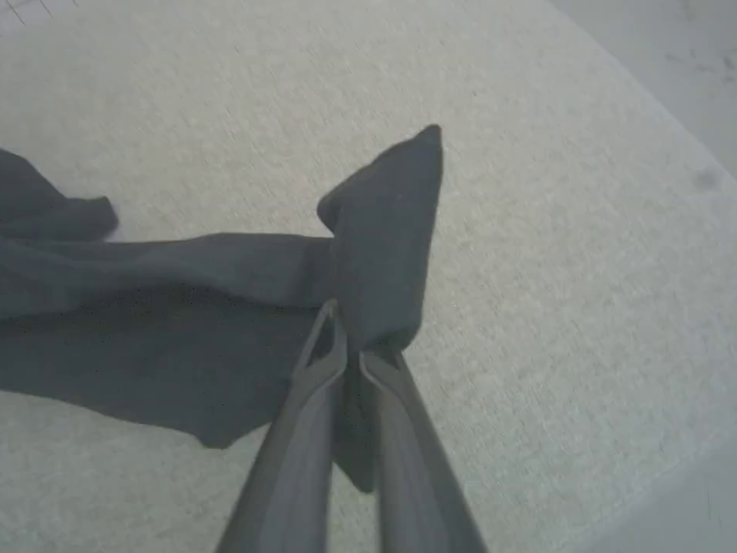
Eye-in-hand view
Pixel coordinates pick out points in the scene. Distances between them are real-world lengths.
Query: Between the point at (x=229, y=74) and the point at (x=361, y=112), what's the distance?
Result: Roughly 10.1 cm in a straight line.
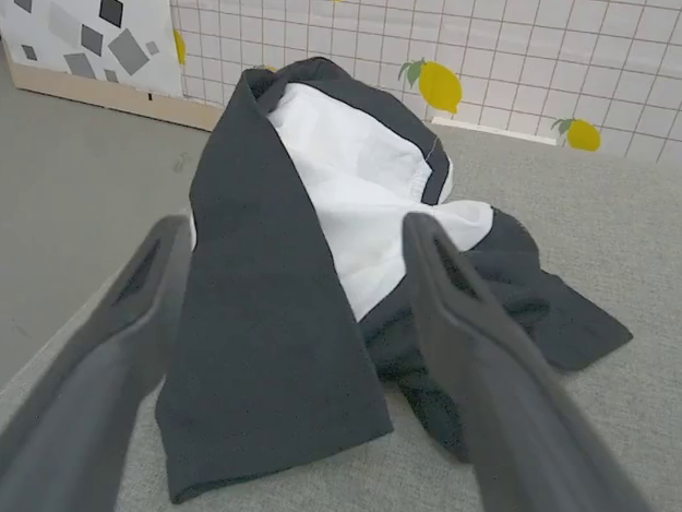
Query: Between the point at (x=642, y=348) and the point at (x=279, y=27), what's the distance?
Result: Roughly 93.2 cm in a straight line.
